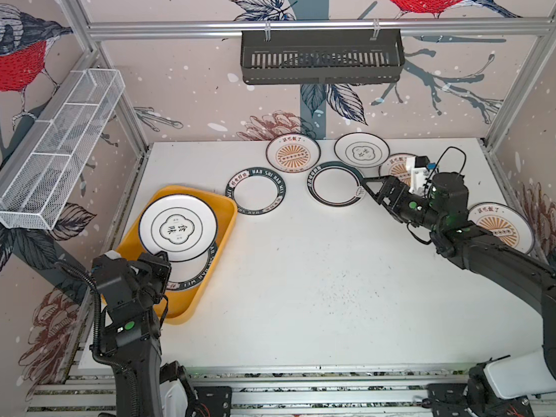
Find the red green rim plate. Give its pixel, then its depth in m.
(332, 184), 1.120 m
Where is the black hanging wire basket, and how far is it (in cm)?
(267, 56), 95.2 cm
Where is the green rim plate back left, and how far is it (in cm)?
(255, 190), 110.2 cm
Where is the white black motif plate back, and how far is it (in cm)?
(356, 149), 119.9 cm
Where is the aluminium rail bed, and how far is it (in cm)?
(59, 398), 77.0 cm
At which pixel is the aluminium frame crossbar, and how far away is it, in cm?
(254, 27), 94.2 cm
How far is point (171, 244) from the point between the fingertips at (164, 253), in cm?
2.9
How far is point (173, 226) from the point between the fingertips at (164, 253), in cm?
7.1
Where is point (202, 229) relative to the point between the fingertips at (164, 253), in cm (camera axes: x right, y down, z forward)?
7.0, -4.6, 5.8
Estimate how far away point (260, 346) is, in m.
0.83
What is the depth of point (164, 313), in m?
0.69
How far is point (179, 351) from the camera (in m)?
0.83
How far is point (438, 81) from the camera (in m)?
1.10
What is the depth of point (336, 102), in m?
1.16
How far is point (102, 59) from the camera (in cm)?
99.9
